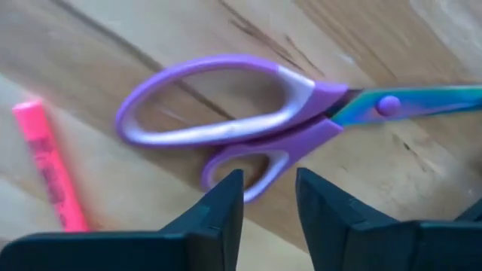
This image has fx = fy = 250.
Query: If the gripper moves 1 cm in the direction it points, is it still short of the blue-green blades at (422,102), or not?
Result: yes
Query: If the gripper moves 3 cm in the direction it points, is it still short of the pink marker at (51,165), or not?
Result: no
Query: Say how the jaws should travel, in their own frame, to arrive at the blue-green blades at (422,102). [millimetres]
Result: right by 76 mm; up by 29 mm; forward by 22 mm
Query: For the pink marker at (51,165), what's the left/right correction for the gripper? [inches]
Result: left by 4.3 in
